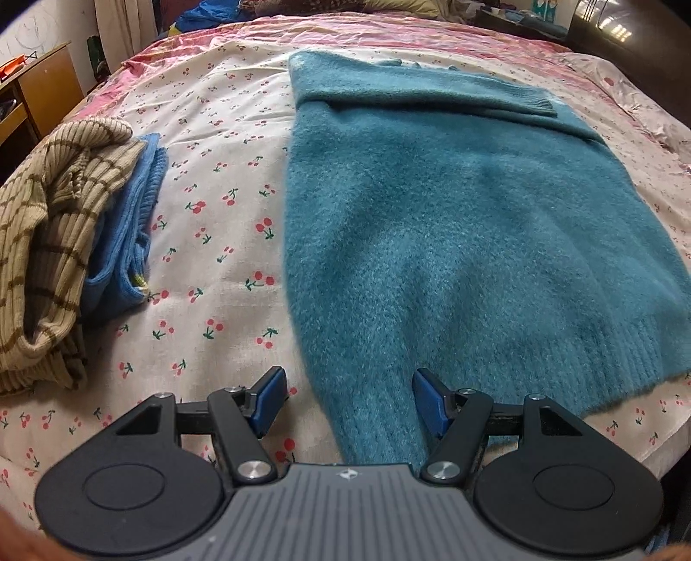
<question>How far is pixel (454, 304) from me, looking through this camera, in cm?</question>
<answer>About 17.5 centimetres.</answer>
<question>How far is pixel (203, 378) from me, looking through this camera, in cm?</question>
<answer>About 16.5 centimetres.</answer>
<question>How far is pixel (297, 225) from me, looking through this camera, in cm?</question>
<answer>About 19.4 centimetres.</answer>
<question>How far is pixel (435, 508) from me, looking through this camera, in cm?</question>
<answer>About 4.9 centimetres.</answer>
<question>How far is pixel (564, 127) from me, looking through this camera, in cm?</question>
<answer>About 30.3 centimetres.</answer>
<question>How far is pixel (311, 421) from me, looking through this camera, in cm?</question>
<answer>About 15.5 centimetres.</answer>
